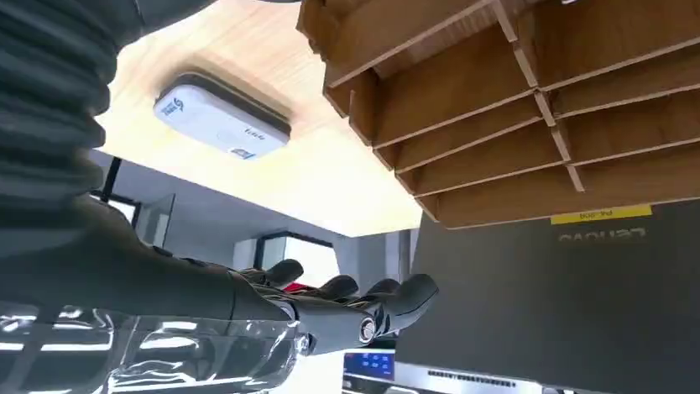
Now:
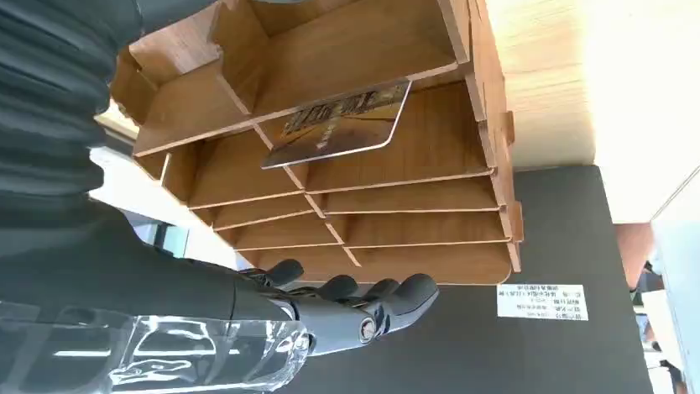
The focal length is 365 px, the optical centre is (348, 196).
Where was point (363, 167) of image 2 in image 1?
[625, 37]
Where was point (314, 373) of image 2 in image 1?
[498, 339]
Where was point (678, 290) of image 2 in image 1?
out of view
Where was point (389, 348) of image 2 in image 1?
[593, 306]
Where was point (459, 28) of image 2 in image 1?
out of view
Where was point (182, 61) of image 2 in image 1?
out of view
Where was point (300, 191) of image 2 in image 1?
[529, 90]
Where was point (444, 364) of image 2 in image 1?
[685, 320]
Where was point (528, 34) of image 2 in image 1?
out of view
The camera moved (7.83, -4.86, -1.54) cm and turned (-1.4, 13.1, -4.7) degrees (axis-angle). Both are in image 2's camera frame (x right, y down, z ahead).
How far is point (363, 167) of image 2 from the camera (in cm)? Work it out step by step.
Same point in image 1: (625, 37)
Lens distortion: small
With the camera's turn undone = (625, 37) rotated by (1.4, -13.1, 4.7) degrees = (523, 65)
Shift in x = 523 − 363 = 160 px
Pixels from centre = 523 − 348 = 175 px
Depth = (focal length × move right − pixels from centre × move ahead) / shift = (365 × 7.83 − 175 × (-1.54)) / 160 = (2857.95 − (-269.5)) / 160 = 3127.45 / 160 = 19.5 cm
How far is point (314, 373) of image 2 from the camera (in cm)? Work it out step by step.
Same point in image 1: (498, 339)
Lens distortion: small
With the camera's turn undone = (498, 339) rotated by (1.4, -13.1, 4.7) degrees = (396, 328)
Shift in x = 396 − 314 = 82 px
Pixels from centre = 396 − 348 = 48 px
Depth = (focal length × move right − pixels from centre × move ahead) / shift = (365 × 7.83 − 48 × (-1.54)) / 82 = (2857.95 − (-73.92)) / 82 = 2931.87 / 82 = 35.8 cm
